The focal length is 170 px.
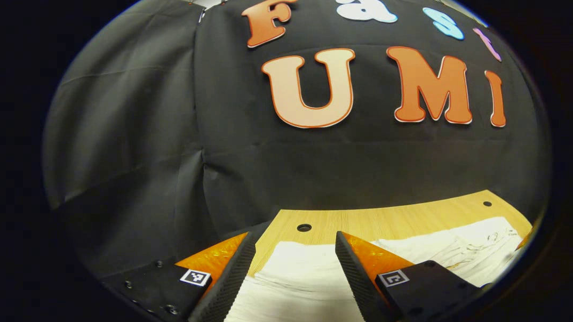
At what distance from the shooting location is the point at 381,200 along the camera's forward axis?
0.60 m

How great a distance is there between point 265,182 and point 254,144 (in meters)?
0.19

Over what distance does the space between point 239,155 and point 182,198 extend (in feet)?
1.01

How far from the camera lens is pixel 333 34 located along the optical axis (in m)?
0.51

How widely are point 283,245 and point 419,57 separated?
0.94 metres

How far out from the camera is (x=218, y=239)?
2.118ft

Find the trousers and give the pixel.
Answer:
[296, 296]

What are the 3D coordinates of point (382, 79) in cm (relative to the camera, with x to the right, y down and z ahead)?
(35.7, -35.4, 50.2)

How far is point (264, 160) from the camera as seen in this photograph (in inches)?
28.30

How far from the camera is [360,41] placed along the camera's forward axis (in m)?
0.48

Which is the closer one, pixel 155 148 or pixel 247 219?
pixel 155 148

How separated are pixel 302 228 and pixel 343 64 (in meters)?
0.71

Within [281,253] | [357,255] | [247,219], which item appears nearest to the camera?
[357,255]

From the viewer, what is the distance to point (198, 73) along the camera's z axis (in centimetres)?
62.3

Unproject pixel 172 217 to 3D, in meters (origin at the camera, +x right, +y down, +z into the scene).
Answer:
(-0.428, 0.234, 0.498)

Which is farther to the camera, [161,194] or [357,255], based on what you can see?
[161,194]

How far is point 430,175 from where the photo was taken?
1.675ft

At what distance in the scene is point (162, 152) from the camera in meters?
0.53
